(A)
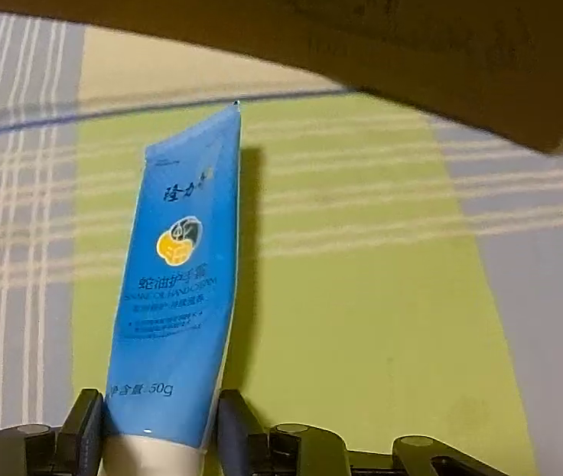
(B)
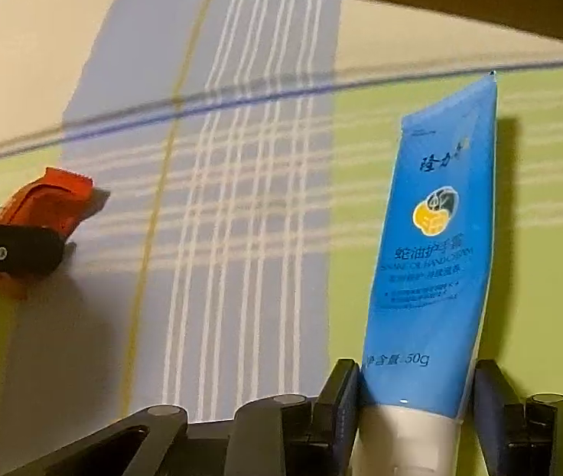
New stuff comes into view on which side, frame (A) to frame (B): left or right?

left

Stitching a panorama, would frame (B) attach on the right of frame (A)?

no

